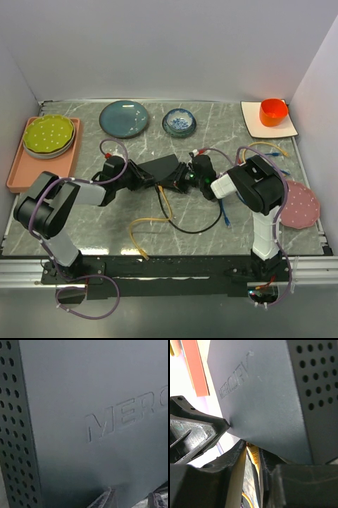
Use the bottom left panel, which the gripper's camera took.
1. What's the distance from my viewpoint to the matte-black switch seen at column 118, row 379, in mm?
Roughly 140 millimetres.
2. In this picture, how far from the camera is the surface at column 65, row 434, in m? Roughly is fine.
Close to 0.13 metres.
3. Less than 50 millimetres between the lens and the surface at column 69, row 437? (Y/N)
N
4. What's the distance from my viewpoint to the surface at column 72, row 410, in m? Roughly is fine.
0.13 metres, roughly.
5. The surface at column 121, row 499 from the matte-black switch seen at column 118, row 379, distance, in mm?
approx 57 millimetres
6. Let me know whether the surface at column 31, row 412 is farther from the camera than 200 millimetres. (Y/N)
N
